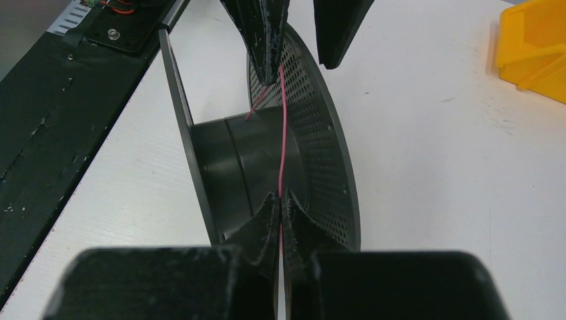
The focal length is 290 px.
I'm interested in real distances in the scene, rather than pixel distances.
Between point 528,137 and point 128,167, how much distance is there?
511mm

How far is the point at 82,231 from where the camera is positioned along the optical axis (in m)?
0.27

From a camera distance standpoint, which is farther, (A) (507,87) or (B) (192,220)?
(A) (507,87)

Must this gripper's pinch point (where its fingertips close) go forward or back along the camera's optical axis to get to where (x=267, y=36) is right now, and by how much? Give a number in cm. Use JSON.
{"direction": "back", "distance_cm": 1.8}

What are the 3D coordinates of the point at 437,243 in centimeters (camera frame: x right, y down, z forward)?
(17.1, 9.0, 31.7)

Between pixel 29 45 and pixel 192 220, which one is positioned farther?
pixel 29 45

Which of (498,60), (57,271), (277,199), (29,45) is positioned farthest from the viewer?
(498,60)

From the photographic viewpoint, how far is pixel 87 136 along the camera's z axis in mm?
312

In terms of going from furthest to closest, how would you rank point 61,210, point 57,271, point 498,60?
point 498,60, point 61,210, point 57,271

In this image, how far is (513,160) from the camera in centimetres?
37.6

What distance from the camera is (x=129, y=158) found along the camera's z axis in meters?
0.31

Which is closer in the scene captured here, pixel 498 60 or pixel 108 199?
pixel 108 199

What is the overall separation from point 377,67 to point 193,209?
309 mm

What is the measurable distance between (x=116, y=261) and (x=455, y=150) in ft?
1.36

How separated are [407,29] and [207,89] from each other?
0.32 meters

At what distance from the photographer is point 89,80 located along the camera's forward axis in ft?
1.10

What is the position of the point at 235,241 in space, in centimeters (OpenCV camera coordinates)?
(-1.4, 2.3, 8.3)

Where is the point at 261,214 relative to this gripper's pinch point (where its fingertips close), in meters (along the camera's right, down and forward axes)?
(-0.007, 0.002, -0.042)

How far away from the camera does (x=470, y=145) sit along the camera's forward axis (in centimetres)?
37.5

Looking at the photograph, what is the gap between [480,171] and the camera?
0.36 metres

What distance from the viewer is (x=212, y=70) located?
36.5cm

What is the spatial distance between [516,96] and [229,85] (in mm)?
414

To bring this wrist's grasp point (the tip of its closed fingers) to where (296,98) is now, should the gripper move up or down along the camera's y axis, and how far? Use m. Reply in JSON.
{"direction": "up", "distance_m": 0.055}

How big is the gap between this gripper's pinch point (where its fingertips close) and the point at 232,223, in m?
0.04

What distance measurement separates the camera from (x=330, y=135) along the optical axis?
138 mm

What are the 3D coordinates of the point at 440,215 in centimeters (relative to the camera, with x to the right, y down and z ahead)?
(18.1, 6.1, 33.1)

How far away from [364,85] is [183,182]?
26.3 cm
